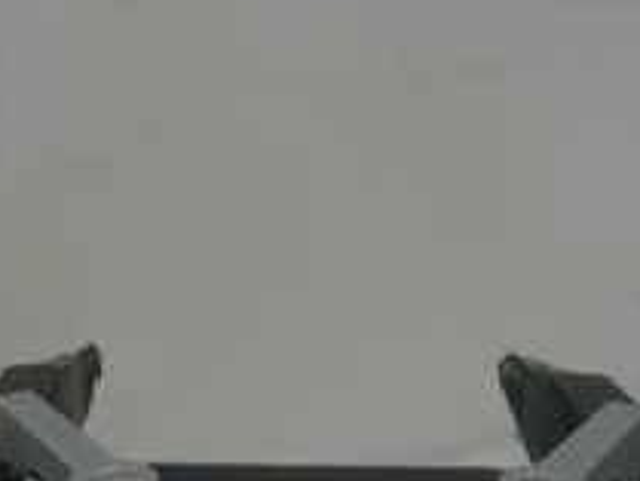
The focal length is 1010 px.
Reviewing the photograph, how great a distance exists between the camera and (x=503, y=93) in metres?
0.66

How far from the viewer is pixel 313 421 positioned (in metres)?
0.71

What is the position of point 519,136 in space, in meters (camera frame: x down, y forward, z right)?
(-0.069, 0.664, 0.129)

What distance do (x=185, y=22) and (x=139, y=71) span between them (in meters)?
0.04

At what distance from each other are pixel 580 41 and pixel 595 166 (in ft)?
0.27

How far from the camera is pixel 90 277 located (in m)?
0.68

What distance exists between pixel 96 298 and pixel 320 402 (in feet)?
0.55

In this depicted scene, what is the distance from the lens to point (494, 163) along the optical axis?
66.8 centimetres

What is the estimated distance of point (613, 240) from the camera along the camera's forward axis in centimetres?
68.2

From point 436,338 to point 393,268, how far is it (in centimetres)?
5.7

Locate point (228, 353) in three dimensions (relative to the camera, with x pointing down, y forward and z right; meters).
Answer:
(0.075, 0.694, -0.063)

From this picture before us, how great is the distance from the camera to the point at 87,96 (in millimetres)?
651

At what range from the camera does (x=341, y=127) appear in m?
0.66

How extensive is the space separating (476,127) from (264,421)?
0.24 meters

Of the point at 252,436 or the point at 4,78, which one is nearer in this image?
the point at 4,78

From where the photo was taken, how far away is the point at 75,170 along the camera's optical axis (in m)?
0.66

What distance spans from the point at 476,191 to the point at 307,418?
0.629ft

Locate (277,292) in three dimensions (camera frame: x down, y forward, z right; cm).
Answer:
(3.4, 68.5, -3.0)

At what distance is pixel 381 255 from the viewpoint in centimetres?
68.1
